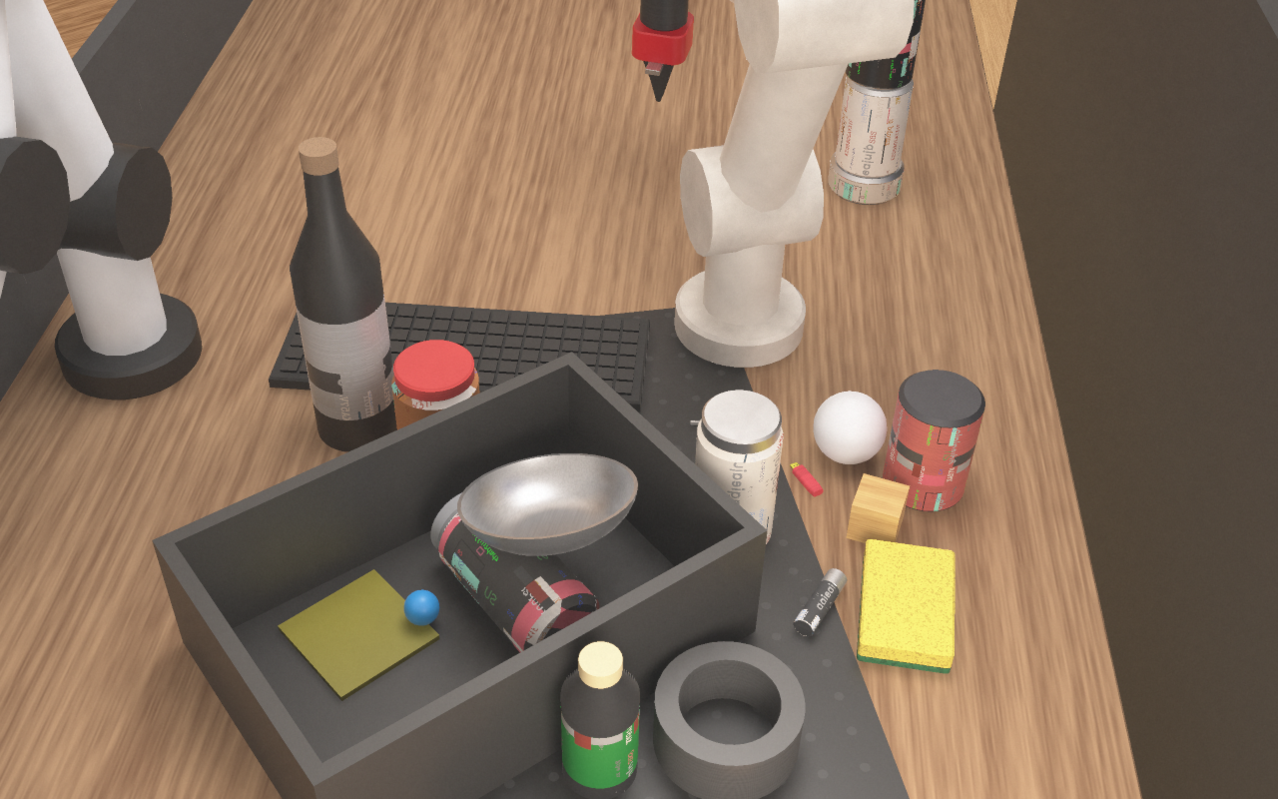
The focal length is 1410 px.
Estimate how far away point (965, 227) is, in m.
1.590
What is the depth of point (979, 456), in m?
1.309
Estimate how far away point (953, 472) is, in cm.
122.1
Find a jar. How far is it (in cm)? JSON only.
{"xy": [511, 582], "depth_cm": 109.1}
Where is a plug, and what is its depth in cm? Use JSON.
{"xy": [807, 479], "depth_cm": 127.0}
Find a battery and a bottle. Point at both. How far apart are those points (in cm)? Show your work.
Battery: pixel (820, 602), depth ≈ 115.0 cm
Bottle: pixel (340, 311), depth ≈ 118.7 cm
Offset across the image ≈ 46.6 cm
Depth offset = 118.7 - 115.0 = 3.7 cm
Distance = √(offset across the image² + depth offset²) = √(46.6² + 3.7²) = 46.7 cm
